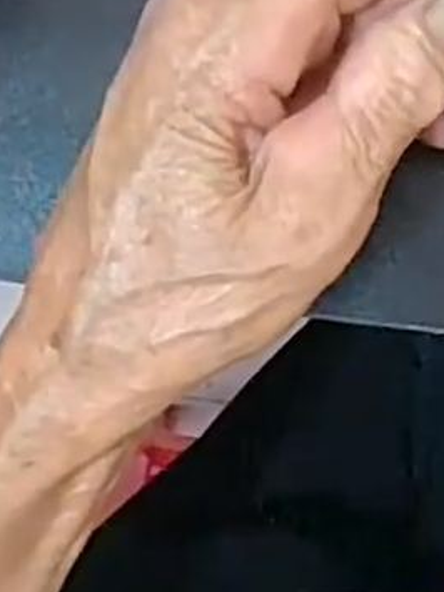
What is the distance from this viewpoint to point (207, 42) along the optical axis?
0.177 m

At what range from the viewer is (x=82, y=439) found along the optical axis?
0.685 feet

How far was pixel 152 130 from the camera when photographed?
0.598ft

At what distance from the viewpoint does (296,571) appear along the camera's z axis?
503 mm

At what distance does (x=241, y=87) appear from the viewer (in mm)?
180

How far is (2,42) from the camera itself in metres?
0.255

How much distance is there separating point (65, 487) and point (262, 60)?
0.349 ft

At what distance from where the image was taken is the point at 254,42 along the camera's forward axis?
17.7 cm

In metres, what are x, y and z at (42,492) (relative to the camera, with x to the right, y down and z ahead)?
(-0.038, 0.042, 0.218)

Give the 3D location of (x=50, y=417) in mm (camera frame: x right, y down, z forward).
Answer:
(-34, 24, 205)

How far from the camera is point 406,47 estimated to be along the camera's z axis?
7.15 inches

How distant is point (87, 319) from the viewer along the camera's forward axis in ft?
0.632

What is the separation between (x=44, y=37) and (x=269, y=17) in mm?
101

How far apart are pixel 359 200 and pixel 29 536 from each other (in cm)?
11.0

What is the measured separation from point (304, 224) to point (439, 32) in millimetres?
48

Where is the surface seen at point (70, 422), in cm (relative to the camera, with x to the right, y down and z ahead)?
(-3.0, 2.6, 20.6)
